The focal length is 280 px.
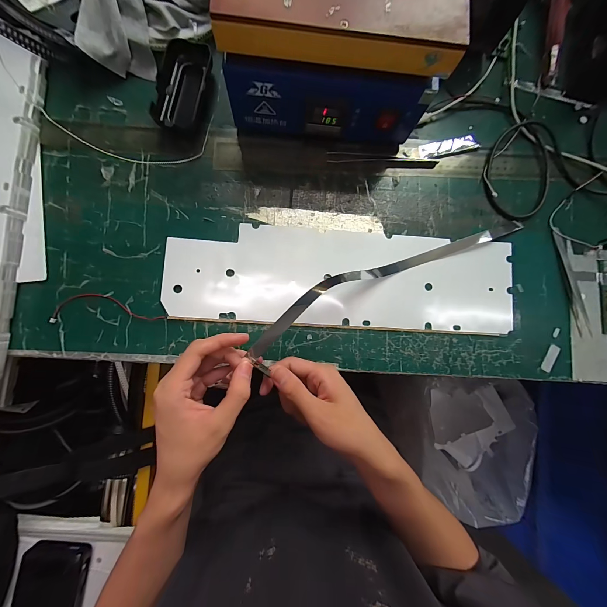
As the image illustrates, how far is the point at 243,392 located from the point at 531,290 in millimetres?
377

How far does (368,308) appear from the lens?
339mm

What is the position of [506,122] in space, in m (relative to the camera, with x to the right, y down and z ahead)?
(0.273, -0.244, 0.372)

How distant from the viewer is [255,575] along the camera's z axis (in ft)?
0.82

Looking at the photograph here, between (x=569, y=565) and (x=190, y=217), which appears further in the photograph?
(x=569, y=565)

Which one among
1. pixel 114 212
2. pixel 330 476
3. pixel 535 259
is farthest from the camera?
pixel 330 476

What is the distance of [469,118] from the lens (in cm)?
37.4

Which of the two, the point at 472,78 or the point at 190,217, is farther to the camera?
the point at 472,78

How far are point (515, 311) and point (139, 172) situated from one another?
1.634ft

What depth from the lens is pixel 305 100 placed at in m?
0.29

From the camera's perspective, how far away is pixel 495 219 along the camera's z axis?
36.1cm

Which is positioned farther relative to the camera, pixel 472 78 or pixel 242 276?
pixel 472 78

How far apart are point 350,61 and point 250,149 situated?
0.15 metres

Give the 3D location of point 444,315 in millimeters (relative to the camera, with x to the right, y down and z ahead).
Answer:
(178, 16, 347)

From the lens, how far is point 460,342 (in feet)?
1.13

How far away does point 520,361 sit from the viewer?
348 millimetres

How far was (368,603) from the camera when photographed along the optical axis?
234mm

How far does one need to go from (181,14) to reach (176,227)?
0.26m

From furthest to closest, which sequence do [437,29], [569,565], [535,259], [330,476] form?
[569,565]
[330,476]
[535,259]
[437,29]

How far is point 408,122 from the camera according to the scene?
32.0 centimetres

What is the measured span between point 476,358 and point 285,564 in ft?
1.00

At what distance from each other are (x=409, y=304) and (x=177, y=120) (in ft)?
1.19

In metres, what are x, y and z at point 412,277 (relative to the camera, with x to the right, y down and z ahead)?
(0.137, -0.033, 0.347)
